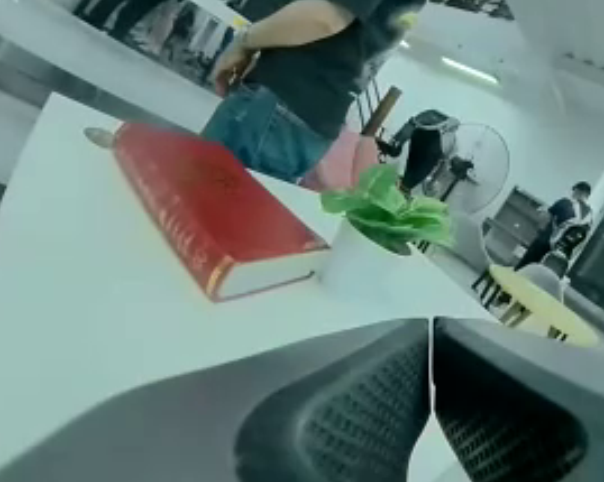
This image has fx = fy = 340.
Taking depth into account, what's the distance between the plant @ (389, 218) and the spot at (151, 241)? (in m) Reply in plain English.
That's roughly 0.275 m.
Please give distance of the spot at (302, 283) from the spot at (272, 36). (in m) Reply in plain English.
I'd say 0.513 m.
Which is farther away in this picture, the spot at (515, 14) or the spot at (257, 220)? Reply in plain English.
I'd go with the spot at (515, 14).
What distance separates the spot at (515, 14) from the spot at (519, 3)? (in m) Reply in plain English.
Roughly 0.131 m in a straight line.
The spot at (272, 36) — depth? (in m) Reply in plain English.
0.649 m or so.
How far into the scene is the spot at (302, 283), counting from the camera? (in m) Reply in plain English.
Its depth is about 0.453 m.
